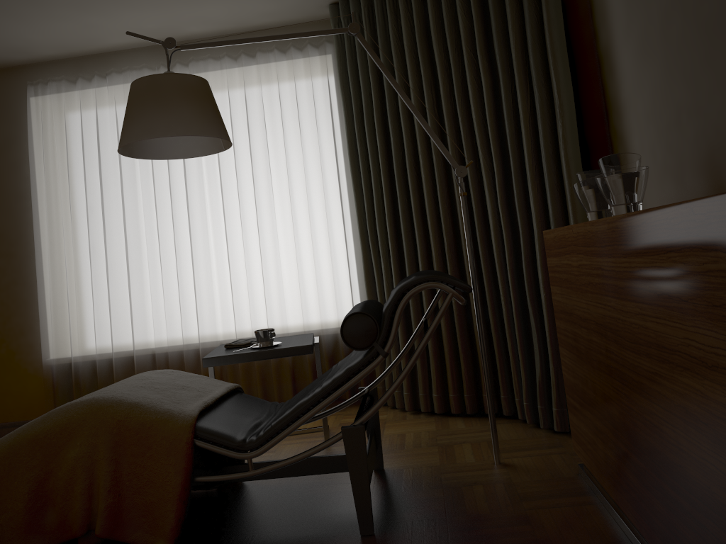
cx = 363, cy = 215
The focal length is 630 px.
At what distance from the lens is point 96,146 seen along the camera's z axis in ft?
13.5

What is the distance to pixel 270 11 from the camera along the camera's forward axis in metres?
3.88

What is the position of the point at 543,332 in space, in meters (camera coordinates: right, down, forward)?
(0.83, 0.54, 2.87)

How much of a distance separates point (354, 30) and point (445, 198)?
1.08m

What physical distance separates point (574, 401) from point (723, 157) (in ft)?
3.09

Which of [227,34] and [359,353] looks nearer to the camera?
[359,353]

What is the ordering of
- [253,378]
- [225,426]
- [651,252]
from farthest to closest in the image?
[253,378] > [225,426] > [651,252]

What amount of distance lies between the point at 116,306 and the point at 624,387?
330 cm

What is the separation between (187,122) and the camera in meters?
2.39

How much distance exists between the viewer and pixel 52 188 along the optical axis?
410cm

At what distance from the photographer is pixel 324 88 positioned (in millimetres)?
4016

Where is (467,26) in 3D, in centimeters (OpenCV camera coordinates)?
(53, -95, 315)

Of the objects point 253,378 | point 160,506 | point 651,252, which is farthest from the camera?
point 253,378

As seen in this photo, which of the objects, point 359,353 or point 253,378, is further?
point 253,378

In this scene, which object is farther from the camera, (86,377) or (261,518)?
(86,377)

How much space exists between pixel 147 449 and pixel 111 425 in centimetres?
14

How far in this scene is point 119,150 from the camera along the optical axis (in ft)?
8.25

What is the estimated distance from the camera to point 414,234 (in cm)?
349

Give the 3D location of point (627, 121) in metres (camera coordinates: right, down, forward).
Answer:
(1.08, -0.39, 2.57)

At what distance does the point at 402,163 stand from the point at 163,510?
6.99 feet

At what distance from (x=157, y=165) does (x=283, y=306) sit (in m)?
1.23

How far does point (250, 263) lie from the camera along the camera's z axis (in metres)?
3.95

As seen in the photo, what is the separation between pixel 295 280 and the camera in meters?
3.95
